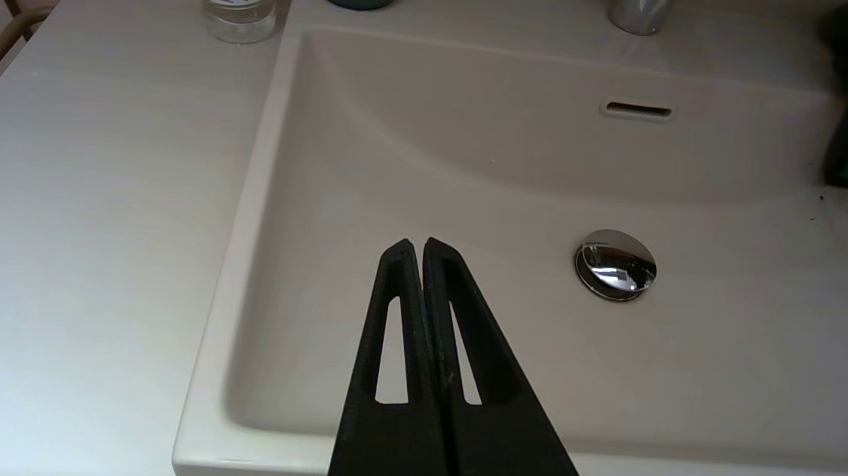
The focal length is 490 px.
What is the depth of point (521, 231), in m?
0.421
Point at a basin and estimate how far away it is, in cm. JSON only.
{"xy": [500, 144], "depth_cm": 41.5}
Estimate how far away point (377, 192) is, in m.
0.391
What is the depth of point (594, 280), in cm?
39.5
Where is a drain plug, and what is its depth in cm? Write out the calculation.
Pixel: (613, 258)
Edge pixels: (582, 243), (646, 288)
Size in pixels = sqrt((646 - 582)^2 + (288 - 243)^2) = 78 px
Real size: about 6.0 cm
Distance from the camera = focal length * real size / size in pixels = 490 * 6.0 / 78 = 37.7 cm
